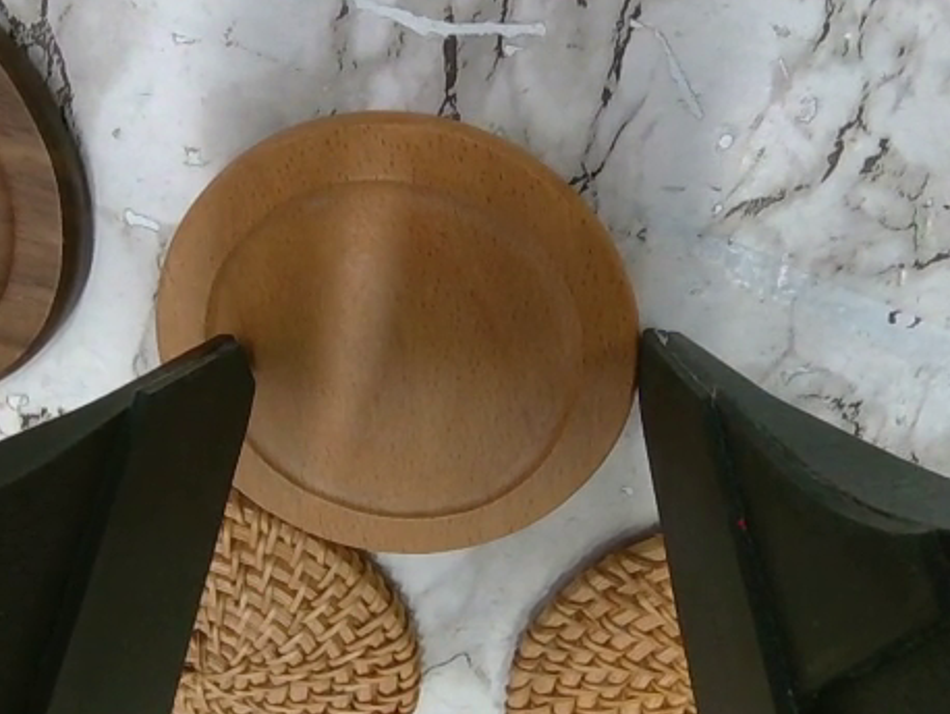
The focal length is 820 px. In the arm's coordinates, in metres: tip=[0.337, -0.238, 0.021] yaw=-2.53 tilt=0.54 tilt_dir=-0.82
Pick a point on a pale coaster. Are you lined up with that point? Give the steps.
Pale coaster: at (401, 322)
Going straight down, the gripper lands at: (441, 350)
Offset right in the image ≈ -0.007 m
Offset up in the image ≈ 0.006 m
Image right, in the arm's axes = (cos(yaw), sin(yaw)) = (cos(-2.53), sin(-2.53)) = (-0.819, -0.574)
Image up, in the arm's axes = (-sin(yaw), cos(yaw)) = (0.574, -0.819)
Move = offset right × image right + offset up × image up = -0.007 × (-0.819, -0.574) + 0.006 × (0.574, -0.819) = (0.009, -0.001) m
Target = tip + move = (0.337, -0.238) + (0.009, -0.001) = (0.346, -0.239) m
Distance to move = √(0.009² + (-0.001)²) = 0.009 m
Lined up (within 0.02 m)? 0.009 < 0.02, so yes
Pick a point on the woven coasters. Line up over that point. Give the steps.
Woven coasters: at (297, 644)
Going straight down, the gripper lands at: (441, 350)
Offset right in the image ≈ -0.034 m
Offset up in the image ≈ -0.076 m
Image right, in the arm's axes = (cos(yaw), sin(yaw)) = (cos(-2.53), sin(-2.53)) = (-0.819, -0.574)
Image up, in the arm's axes = (-sin(yaw), cos(yaw)) = (0.574, -0.819)
Move = offset right × image right + offset up × image up = -0.034 × (-0.819, -0.574) + (-0.076) × (0.574, -0.819) = (-0.016, 0.082) m
Target = tip + move = (0.337, -0.238) + (-0.016, 0.082) = (0.321, -0.156) m
Distance to move = √((-0.016)² + 0.082²) = 0.084 m
Lined up already (within 0.02 m)? 0.084 ≥ 0.02, so no
